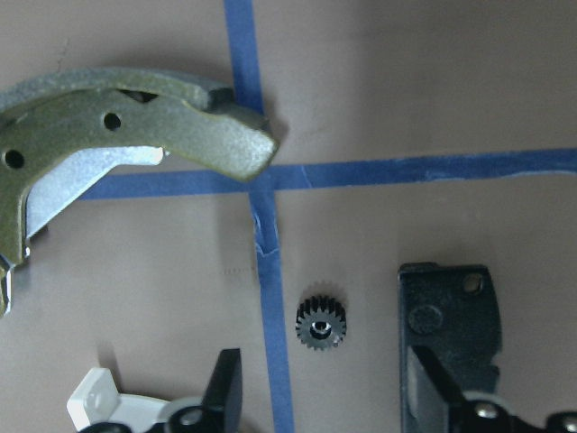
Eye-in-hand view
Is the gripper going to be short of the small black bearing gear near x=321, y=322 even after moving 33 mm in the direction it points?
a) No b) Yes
a
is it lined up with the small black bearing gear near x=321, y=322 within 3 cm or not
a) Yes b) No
a
